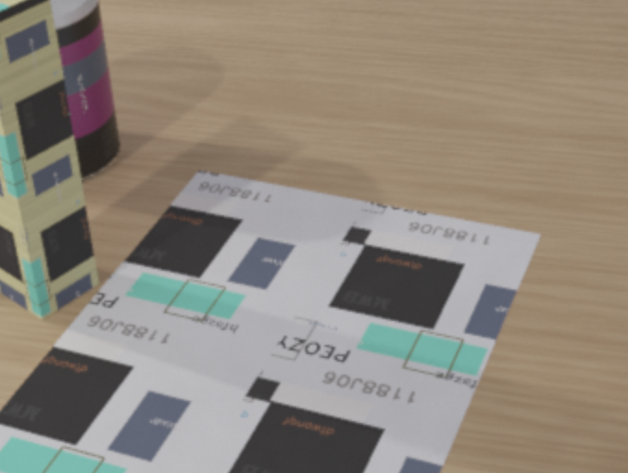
How far from the camera would you say pixel (97, 186) is?
(1) 79.0 cm (2) 178.9 cm (3) 52.5 cm (4) 118.9 cm
1
How far from the camera would you say pixel (104, 420) is?
(1) 34.8 cm (2) 19.3 cm (3) 113.5 cm (4) 62.9 cm
4
How far from the camera would you say the box at (17, 138) is?
(1) 63.0 cm (2) 126.9 cm
1
How far from the camera would you say pixel (99, 319) is?
(1) 109.4 cm (2) 68.9 cm
2
How far from the camera would you say pixel (149, 308) is?
(1) 106.3 cm (2) 69.4 cm
2
How far from the camera would you say pixel (152, 401) is?
(1) 63.8 cm (2) 113.9 cm
1
